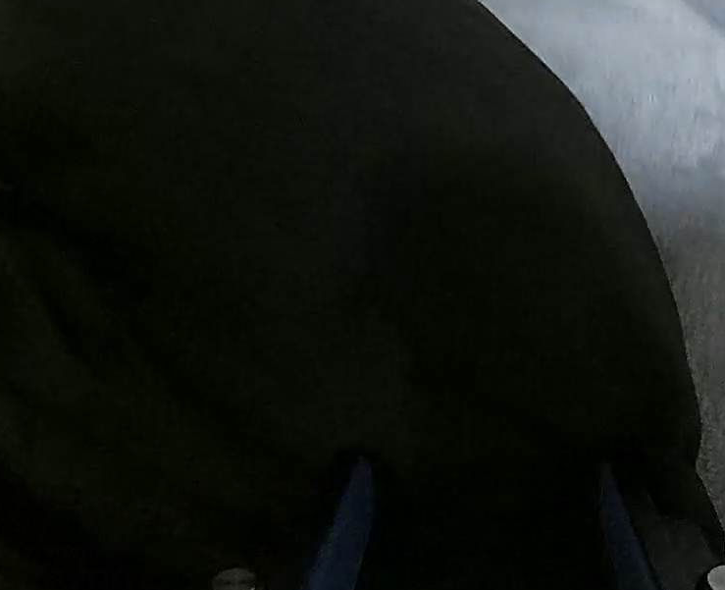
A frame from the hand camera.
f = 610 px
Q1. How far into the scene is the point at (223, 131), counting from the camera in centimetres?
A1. 11.7

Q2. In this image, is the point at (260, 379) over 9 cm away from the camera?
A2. yes

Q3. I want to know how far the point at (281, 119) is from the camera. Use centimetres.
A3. 11.5

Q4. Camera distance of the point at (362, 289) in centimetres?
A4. 11.5

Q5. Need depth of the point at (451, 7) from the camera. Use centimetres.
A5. 11.8

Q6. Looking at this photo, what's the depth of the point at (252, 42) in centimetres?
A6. 11.5

